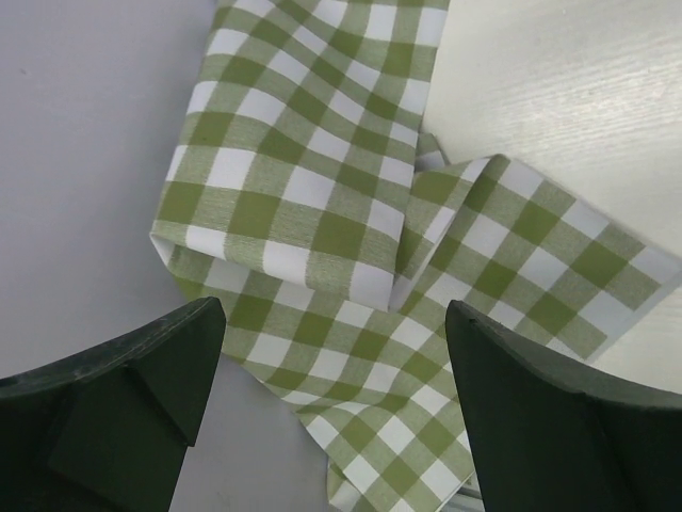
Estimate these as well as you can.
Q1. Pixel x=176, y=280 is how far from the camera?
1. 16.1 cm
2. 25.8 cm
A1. 2

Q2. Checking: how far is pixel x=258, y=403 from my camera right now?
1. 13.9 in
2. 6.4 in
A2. 1

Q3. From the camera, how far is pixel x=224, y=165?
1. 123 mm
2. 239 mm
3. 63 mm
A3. 2

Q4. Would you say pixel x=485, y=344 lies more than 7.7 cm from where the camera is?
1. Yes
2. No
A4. 1

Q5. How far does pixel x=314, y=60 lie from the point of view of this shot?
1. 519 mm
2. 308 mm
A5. 2

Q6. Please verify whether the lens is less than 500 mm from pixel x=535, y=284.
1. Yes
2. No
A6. 1

